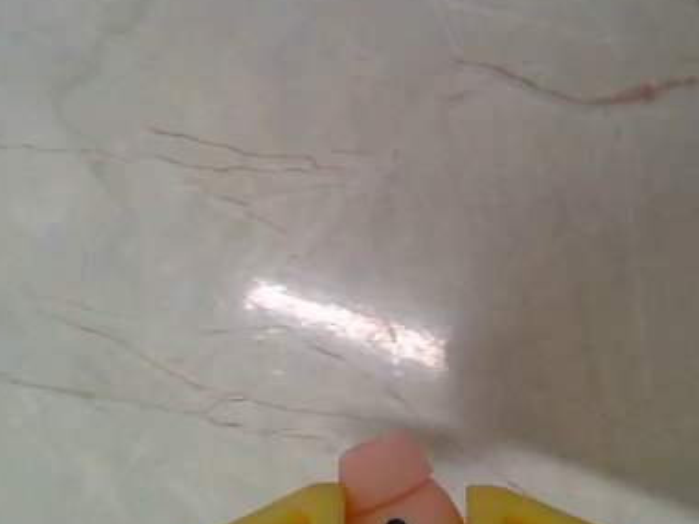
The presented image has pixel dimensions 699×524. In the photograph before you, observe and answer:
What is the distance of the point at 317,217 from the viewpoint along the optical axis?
110mm

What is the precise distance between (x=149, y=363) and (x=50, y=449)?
3.9cm

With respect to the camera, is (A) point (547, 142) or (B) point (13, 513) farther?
(B) point (13, 513)

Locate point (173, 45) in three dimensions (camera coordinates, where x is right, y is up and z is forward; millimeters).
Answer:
(-27, 34, 113)

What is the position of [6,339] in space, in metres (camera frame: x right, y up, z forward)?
(-0.070, -0.016, 0.151)

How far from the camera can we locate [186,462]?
138 mm

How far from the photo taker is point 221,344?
126mm

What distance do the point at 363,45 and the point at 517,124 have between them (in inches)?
0.95

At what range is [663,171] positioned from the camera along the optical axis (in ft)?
0.283

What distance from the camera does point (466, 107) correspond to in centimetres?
9.5

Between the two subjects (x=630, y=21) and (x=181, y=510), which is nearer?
(x=630, y=21)

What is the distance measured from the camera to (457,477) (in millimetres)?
112

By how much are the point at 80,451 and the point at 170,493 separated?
23 millimetres

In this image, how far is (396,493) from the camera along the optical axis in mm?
86

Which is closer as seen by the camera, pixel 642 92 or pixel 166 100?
pixel 642 92

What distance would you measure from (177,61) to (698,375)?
0.088 meters

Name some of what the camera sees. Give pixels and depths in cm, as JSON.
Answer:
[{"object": "marble tabletop", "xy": [644, 273], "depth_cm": 9.1}]

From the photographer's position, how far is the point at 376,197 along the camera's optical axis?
0.344 feet
